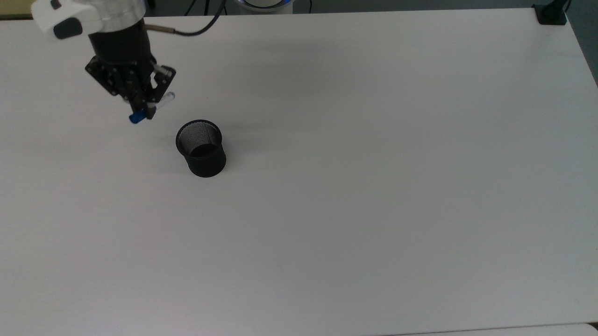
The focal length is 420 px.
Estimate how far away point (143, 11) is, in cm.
53.7
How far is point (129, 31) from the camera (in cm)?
53.8
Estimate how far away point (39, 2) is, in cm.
50.1
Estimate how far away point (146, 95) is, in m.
0.64
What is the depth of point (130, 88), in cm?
65.0
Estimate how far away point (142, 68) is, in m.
0.59
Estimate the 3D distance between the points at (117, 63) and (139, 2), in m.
0.09
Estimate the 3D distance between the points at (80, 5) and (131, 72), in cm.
12.1
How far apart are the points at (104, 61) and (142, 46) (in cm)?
5.4
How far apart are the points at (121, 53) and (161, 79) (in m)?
0.07
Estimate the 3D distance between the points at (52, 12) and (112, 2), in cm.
6.9
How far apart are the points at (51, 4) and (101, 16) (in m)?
0.06
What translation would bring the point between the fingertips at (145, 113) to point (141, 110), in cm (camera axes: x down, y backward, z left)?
-0.5, 0.0, 0.6
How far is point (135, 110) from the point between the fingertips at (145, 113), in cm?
2.0
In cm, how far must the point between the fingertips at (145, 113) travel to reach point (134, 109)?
2.1
